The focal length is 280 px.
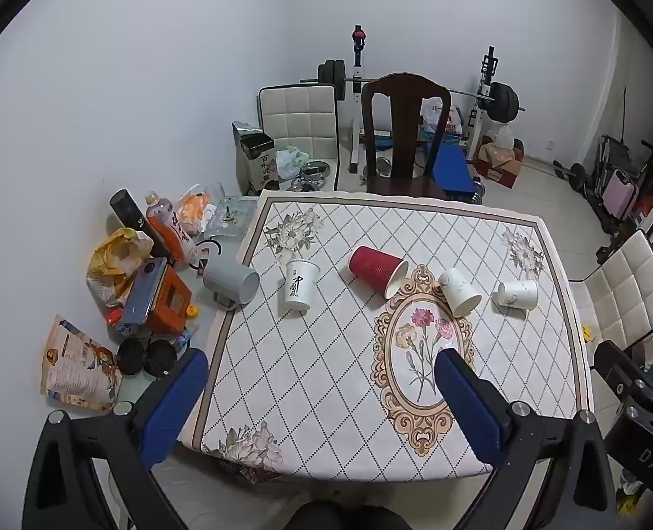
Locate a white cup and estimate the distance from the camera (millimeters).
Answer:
[459,291], 518 millimeters

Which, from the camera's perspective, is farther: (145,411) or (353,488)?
(353,488)

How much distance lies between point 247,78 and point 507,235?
4.278 ft

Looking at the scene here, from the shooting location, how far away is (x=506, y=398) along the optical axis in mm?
430

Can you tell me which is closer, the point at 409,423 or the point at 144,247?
the point at 409,423

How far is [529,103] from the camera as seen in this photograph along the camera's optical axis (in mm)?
1700

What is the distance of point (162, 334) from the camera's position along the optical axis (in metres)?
0.550

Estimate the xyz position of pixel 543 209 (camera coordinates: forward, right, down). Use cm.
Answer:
(179.3, 185.9, -48.1)

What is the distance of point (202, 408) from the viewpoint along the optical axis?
1.502 feet

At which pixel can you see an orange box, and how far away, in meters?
(169, 302), 0.519 meters

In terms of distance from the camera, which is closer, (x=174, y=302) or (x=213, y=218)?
(x=174, y=302)

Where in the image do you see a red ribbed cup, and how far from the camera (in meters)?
(377, 276), 0.547 meters

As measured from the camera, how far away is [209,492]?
47.7 cm

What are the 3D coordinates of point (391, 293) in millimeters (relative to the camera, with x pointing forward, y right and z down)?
(593, 143, 61)

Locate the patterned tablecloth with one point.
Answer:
(317,391)

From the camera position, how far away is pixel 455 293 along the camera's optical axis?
522 millimetres

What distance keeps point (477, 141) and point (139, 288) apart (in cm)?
248.4

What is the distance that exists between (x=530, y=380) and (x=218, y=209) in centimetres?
92.9

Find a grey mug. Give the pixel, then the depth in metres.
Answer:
(232, 281), 0.545 metres

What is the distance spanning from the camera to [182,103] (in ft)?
2.274

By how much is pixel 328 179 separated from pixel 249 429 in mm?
1168

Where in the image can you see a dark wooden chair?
(401,135)

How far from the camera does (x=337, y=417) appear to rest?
0.449m
